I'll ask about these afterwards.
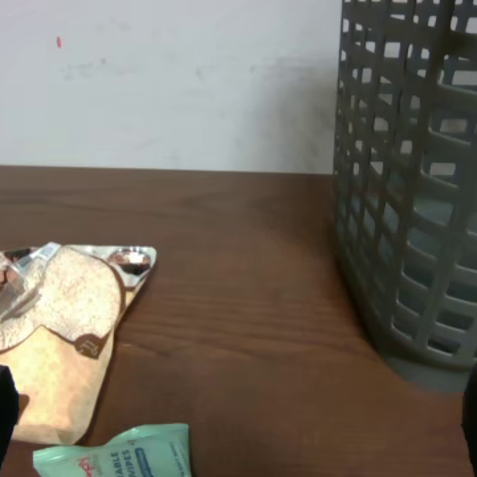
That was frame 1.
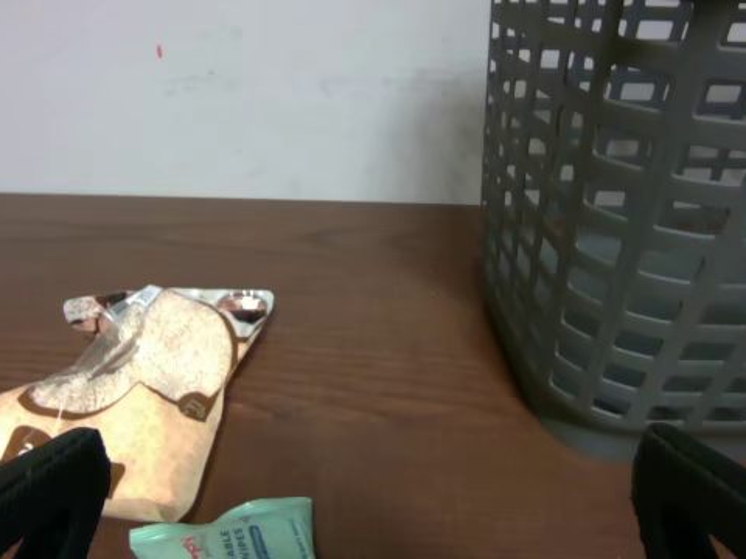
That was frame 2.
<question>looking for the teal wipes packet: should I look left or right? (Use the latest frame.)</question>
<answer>left</answer>
